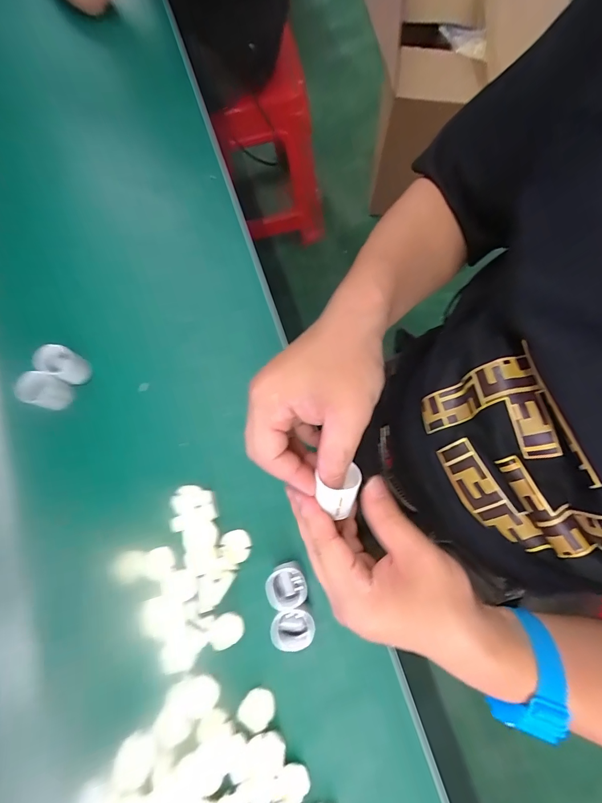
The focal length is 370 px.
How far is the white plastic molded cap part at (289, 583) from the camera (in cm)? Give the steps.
Endpoints: (286, 562), (286, 611)
Physical size ≈ 4.2 cm
Size in the image = 611 - 562 = 49 px
Depth = focal length · physical size / size in the image = 370 · 4.2 / 49 = 31.7 cm
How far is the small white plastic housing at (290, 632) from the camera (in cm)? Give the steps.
Endpoints: (270, 629), (315, 629)
Physical size ≈ 3.8 cm
Size in the image = 315 - 270 = 45 px
Depth = focal length · physical size / size in the image = 370 · 3.8 / 45 = 31.2 cm
